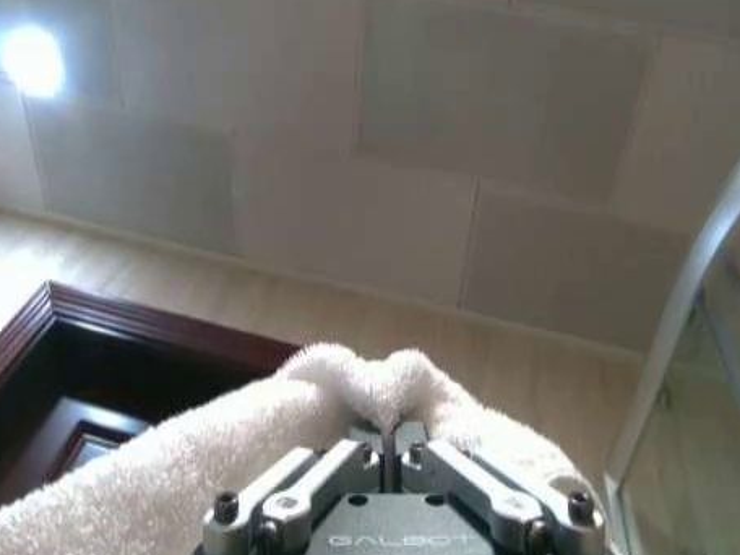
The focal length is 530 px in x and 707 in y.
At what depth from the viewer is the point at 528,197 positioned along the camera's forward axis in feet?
3.562

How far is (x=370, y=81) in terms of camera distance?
3.456 feet

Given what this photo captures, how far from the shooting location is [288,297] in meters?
1.239

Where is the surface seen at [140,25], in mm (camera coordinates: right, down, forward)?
(-489, -404, 1102)

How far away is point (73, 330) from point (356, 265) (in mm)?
625

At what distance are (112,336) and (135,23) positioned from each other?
1.646 feet

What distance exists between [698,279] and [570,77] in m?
0.371

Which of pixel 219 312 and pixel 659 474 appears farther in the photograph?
pixel 219 312

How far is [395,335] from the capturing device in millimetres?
1186

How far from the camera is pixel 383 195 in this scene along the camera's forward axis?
3.774ft

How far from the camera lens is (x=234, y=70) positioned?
3.618 ft

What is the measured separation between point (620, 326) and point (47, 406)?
4.058ft

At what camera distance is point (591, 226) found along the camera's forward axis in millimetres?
1084

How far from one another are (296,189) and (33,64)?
0.654 metres

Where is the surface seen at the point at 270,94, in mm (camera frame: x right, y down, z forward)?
(-210, -291, 1106)

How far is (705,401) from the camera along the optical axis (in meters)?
0.742

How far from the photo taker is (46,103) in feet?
4.026

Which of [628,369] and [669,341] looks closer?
[669,341]

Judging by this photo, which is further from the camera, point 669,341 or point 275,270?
point 275,270

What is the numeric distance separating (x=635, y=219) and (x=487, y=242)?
0.953 ft

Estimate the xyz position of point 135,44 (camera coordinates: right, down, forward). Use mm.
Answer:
(-509, -380, 1123)
